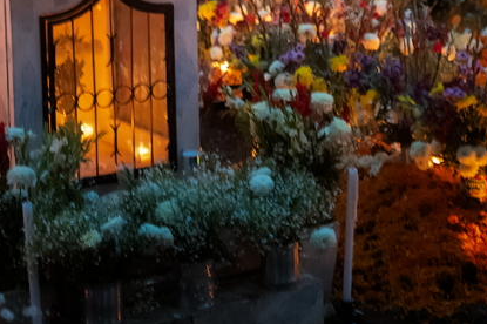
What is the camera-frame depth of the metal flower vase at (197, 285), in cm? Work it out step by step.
Edges: (197, 262), (197, 309)
Real size parallel to the image plane ≈ 19.0 cm
Size in pixels = 309 - 262 = 47 px
Focal length ≈ 1020 px
Distance from the camera = focal length * real size / size in pixels = 1020 * 19.0 / 47 = 412.3 cm
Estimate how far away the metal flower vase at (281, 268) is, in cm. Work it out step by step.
Edges: (281, 246), (281, 288)
Real size parallel to the image plane ≈ 17.7 cm
Size in pixels = 288 - 246 = 42 px
Distance from the camera = focal length * real size / size in pixels = 1020 * 17.7 / 42 = 429.9 cm
